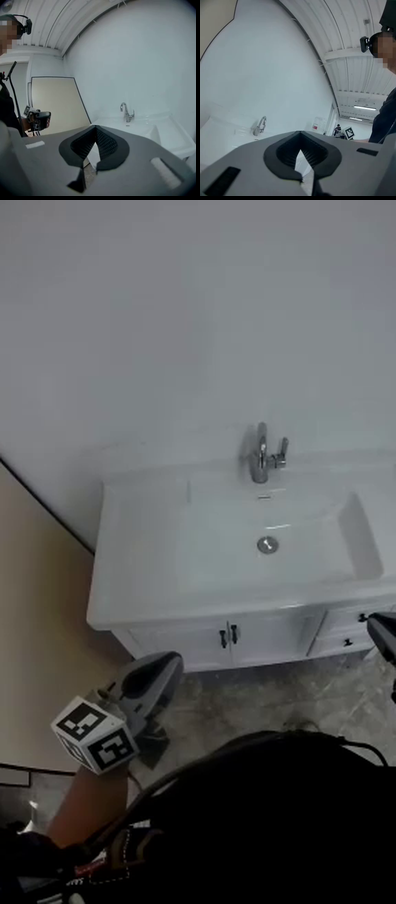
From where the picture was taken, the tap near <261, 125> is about 0.69 m away.
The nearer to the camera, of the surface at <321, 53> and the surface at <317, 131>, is the surface at <317, 131>.
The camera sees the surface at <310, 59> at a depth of 1.37 m.
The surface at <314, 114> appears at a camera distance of 1.69 m.
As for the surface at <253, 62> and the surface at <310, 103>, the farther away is the surface at <310, 103>.
